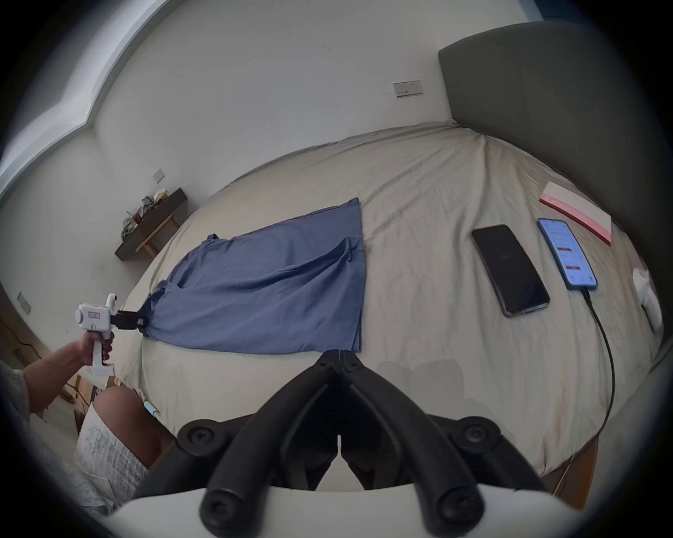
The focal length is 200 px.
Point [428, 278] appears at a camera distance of 25.4 cm.
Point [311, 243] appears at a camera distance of 38.9 cm.
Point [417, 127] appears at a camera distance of 90.3 cm.
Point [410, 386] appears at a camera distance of 17.3 cm.
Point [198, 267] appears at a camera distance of 50.2 cm.
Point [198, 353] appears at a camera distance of 29.0 cm.
